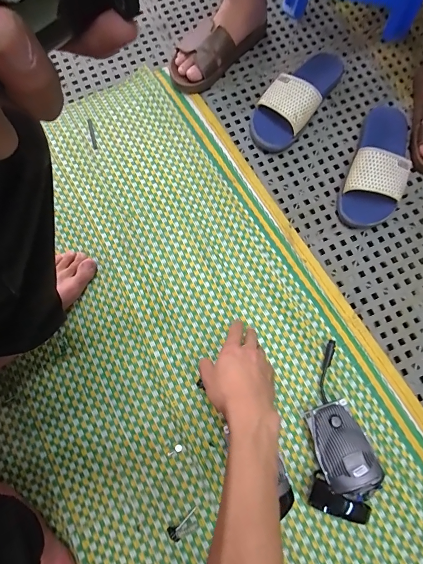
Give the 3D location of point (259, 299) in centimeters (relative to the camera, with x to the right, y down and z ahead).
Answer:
(8.5, 3.1, 54.8)

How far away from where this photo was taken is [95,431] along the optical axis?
0.492 metres

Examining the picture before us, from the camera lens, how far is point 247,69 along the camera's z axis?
2.257 ft

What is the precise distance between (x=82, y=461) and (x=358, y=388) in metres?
0.460

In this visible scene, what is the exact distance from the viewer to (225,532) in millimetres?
248

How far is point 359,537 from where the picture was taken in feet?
1.450

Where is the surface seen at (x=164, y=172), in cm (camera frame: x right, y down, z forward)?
(-9.4, -21.6, 61.4)

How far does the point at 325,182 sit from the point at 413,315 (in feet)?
0.964

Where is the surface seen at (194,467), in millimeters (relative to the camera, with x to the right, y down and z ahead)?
(-26, 288, 469)

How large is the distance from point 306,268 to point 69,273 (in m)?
0.422

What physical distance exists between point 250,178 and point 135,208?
23.3cm

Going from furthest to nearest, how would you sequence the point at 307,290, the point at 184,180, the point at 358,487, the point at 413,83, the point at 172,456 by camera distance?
the point at 413,83
the point at 184,180
the point at 307,290
the point at 172,456
the point at 358,487

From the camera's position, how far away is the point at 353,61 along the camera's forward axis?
68.8 centimetres

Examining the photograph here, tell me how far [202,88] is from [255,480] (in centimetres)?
70.8

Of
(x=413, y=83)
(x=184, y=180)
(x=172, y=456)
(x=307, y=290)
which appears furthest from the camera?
(x=413, y=83)

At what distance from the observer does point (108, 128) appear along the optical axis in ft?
2.121

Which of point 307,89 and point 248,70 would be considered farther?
point 248,70

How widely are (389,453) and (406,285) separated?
0.924ft

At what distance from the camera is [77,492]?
1.536 feet

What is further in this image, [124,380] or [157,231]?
[157,231]

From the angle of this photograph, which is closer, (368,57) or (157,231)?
(157,231)

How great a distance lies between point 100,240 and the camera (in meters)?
0.581

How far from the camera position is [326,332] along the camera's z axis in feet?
1.727
